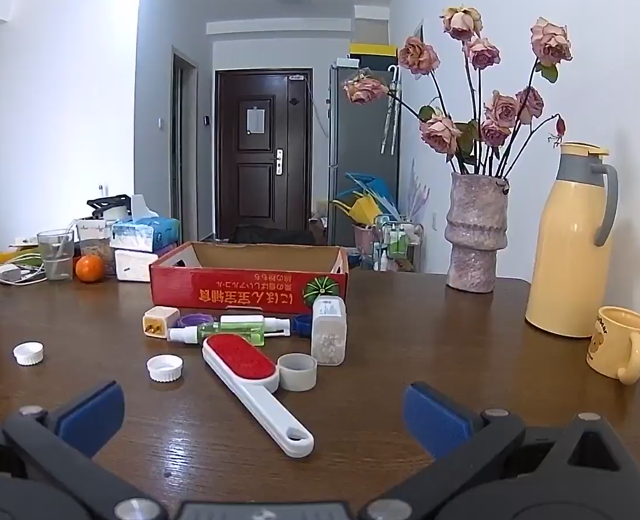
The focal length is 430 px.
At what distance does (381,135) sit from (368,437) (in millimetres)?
3159

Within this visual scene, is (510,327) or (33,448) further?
(510,327)

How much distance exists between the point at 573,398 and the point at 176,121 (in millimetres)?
4177

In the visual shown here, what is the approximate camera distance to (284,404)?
42.0 cm

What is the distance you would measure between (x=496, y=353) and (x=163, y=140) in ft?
11.59

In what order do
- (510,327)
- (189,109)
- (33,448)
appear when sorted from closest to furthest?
(33,448), (510,327), (189,109)

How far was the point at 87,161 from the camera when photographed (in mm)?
2854

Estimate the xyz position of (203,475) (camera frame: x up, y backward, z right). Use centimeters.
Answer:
(-17.2, -30.2, -9.0)

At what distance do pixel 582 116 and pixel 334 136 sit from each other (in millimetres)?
2630

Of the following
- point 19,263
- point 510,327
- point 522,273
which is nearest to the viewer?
point 510,327

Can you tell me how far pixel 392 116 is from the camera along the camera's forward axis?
10.597 feet

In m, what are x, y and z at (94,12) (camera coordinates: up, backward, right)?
(1.968, -2.593, -1.665)

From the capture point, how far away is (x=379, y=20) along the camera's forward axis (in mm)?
3597

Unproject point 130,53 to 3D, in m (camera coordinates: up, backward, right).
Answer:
(1.560, -2.689, -1.345)

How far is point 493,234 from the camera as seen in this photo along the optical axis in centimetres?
81.0

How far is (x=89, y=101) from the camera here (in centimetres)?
275.4

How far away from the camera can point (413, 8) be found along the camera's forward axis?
246.6cm

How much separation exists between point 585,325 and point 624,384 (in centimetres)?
16.3

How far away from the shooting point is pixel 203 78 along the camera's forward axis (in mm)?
4418

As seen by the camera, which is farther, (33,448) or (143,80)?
(143,80)

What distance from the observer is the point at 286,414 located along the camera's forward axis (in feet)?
1.21

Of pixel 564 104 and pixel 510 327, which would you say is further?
pixel 564 104

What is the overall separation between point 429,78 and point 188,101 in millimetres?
2867
